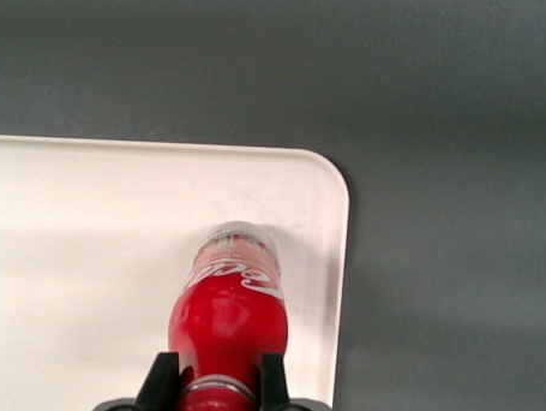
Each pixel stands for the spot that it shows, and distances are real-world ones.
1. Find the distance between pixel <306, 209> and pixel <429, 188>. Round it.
8 centimetres
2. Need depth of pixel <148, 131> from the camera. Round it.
31 centimetres
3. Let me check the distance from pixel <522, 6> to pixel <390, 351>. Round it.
23 centimetres
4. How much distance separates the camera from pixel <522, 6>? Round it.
30 centimetres
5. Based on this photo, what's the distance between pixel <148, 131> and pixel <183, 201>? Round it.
5 centimetres
